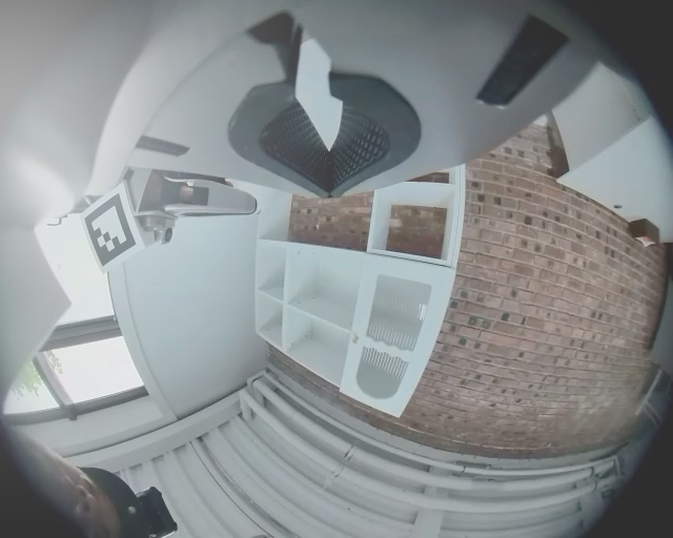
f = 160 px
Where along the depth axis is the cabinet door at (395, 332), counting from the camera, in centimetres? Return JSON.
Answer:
{"value_cm": 52.0}
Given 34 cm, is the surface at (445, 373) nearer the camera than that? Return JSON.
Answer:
{"value": false}
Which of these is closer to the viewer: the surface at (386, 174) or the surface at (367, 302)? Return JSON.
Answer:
{"value": "surface at (386, 174)"}
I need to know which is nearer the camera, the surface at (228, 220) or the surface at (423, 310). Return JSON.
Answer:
{"value": "surface at (423, 310)"}
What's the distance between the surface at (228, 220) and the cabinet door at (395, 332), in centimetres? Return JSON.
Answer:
{"value_cm": 124.8}
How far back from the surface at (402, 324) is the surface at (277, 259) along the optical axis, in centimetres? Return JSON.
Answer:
{"value_cm": 53.1}
